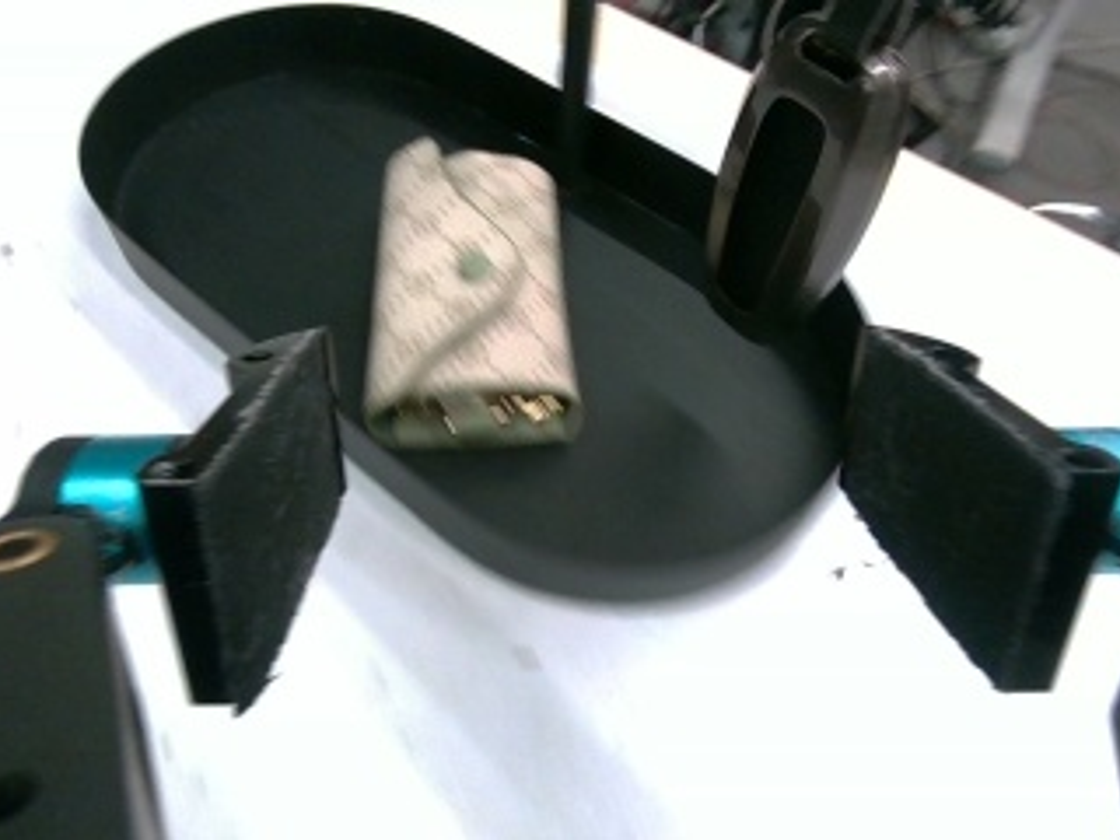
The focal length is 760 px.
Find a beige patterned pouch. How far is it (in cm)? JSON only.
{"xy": [470, 299], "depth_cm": 22.3}
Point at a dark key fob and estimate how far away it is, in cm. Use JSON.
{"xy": [803, 166], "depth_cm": 17.0}
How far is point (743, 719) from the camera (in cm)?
19.5
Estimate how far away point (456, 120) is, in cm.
31.6
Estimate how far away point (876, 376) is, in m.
0.11
